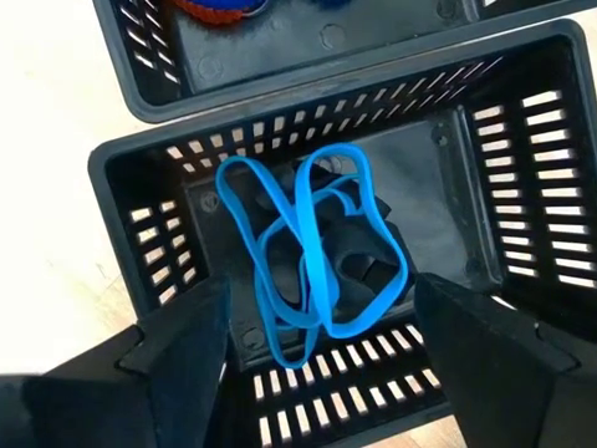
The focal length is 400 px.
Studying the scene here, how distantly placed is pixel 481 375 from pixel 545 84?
4.36 inches

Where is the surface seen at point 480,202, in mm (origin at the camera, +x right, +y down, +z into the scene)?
(82, -10, 182)

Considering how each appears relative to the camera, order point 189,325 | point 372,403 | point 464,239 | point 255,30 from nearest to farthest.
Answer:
point 189,325
point 372,403
point 255,30
point 464,239

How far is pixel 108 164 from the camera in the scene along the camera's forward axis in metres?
0.111

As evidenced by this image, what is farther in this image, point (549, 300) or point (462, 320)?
point (549, 300)

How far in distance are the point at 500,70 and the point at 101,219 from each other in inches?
6.41

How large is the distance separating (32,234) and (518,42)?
189mm

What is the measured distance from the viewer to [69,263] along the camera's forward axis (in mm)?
164

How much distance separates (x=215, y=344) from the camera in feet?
0.284

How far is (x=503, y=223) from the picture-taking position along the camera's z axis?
0.578 feet

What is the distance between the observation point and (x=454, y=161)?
7.10 inches

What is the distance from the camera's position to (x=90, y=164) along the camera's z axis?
11.0 centimetres

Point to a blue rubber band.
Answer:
[311,249]

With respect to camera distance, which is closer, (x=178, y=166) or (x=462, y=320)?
(x=462, y=320)

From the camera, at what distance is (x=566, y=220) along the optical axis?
0.149 metres

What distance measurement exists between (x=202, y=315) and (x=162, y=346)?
0.55 inches

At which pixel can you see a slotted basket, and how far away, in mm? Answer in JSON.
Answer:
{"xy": [460, 189], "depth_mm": 182}

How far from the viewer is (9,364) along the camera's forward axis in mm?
164

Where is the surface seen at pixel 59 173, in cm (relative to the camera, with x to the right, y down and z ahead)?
(-9.6, -2.0, 16.0)
